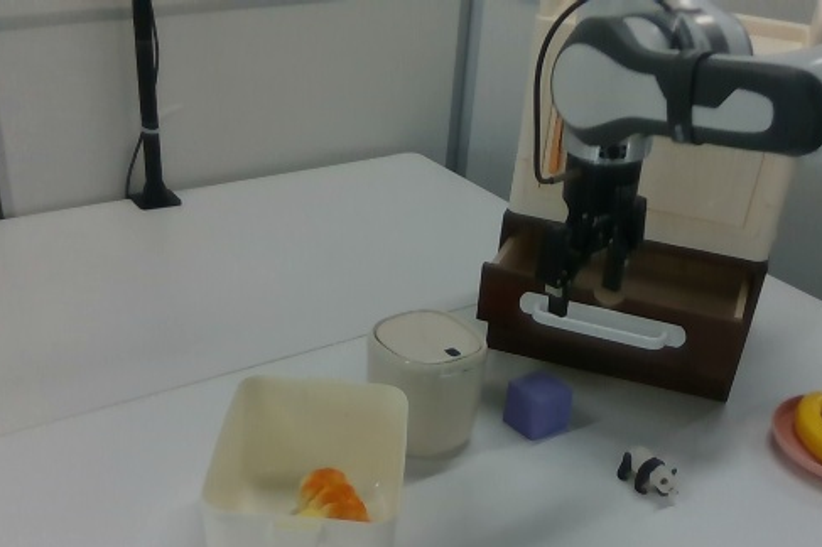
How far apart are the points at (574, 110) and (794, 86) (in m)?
0.192
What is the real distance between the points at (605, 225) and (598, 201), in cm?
5.1
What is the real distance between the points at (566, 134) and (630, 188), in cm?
8.2
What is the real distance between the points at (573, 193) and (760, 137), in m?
0.302
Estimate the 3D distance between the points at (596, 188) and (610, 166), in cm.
2.5
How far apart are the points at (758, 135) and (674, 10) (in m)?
0.199
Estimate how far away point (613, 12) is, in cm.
90.0
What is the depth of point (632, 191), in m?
1.008
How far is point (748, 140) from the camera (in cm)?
73.6
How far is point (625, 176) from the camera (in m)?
0.991
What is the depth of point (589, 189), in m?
0.998
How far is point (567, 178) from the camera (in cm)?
101.5
